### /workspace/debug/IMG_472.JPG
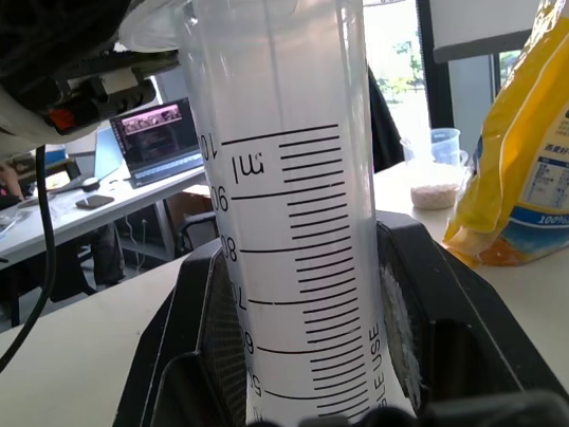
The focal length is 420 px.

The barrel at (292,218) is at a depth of 2.9 in.
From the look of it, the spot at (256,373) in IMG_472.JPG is 3.4 in from the camera.
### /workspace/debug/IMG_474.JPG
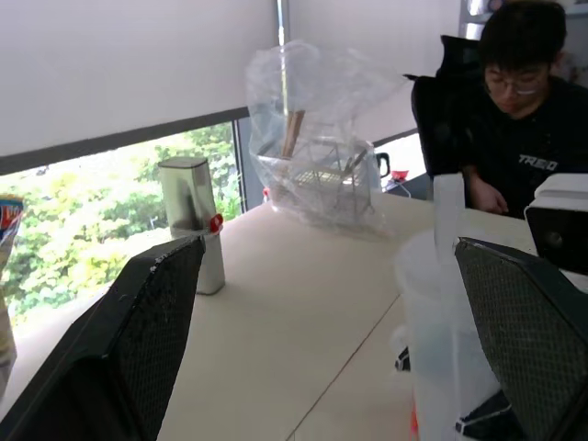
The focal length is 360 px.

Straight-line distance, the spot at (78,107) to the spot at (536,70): 39.4 in.
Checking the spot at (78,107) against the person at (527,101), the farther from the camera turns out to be the person at (527,101).
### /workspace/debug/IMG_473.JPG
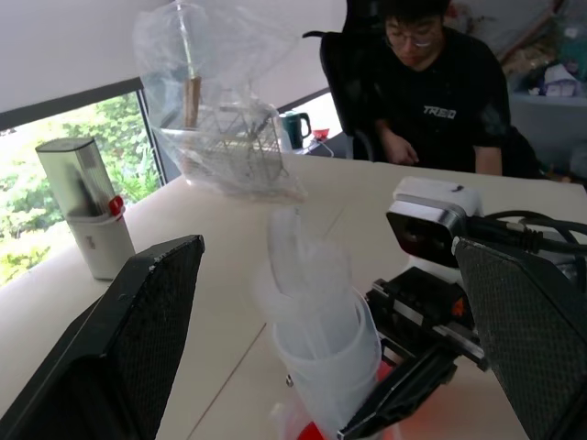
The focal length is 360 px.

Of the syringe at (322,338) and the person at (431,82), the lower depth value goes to the syringe.
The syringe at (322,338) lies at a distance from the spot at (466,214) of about 4.2 in.
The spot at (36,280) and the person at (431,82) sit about 39.3 in from each other.
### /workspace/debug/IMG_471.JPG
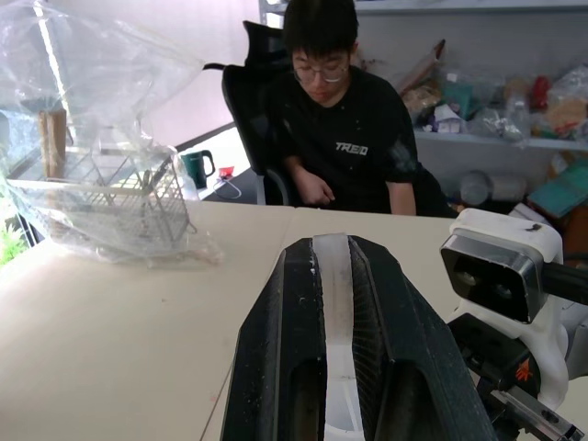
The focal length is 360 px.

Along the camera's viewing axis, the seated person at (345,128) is 38.3 in out.
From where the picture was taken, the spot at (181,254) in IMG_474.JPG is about 3.4 in away.
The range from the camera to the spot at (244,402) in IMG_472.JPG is 3.1 in.
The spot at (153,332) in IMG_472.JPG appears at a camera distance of 2.6 in.
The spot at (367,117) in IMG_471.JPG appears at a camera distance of 37.8 in.
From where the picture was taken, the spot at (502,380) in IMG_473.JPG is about 3.2 in away.
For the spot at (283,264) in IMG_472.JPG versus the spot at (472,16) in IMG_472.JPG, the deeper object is the spot at (472,16) in IMG_472.JPG.
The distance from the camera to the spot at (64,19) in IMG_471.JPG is 14.7 in.
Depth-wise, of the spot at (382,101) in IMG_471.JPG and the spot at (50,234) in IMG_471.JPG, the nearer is the spot at (50,234) in IMG_471.JPG.
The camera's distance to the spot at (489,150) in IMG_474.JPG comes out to 40.3 in.
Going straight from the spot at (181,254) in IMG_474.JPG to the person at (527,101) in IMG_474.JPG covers 42.2 in.
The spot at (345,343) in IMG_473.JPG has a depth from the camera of 6.5 in.
